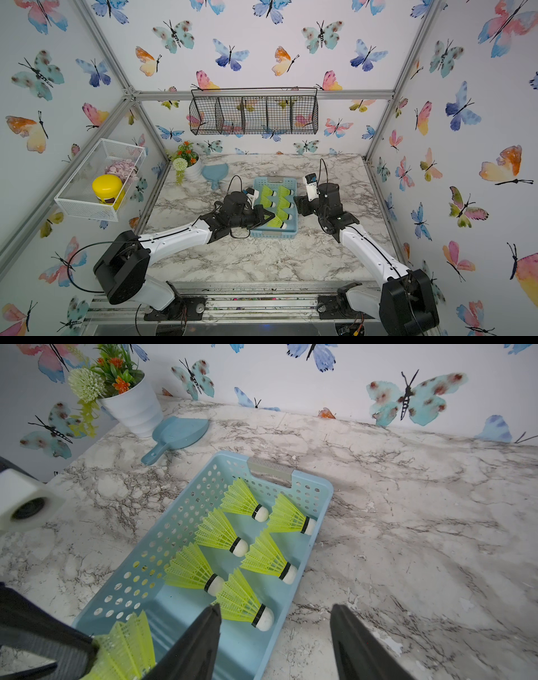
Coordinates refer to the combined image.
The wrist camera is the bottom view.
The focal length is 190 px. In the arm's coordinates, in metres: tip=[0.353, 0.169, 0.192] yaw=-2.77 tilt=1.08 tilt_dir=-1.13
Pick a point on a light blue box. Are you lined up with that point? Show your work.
Light blue box: at (162, 533)
Spot straight below the gripper: (289, 640)
Error right in the picture ≈ -0.172 m
Error up in the picture ≈ 0.116 m
Picture right, in the arm's axes = (cos(yaw), sin(yaw)) = (cos(-2.77), sin(-2.77)) = (-0.932, -0.363)
Picture up, in the arm's axes = (-sin(yaw), cos(yaw)) = (0.363, -0.932)
Move = error right · picture right + error up · picture up = -0.172 · (-0.932, -0.363) + 0.116 · (0.363, -0.932) = (0.202, -0.046) m
Goal = tip + move = (0.353, 0.169) + (0.202, -0.046) = (0.555, 0.123) m
Distance to move = √(0.202² + (-0.046)²) = 0.207 m
Lined up (within 0.02 m)? 0.207 ≥ 0.02, so no
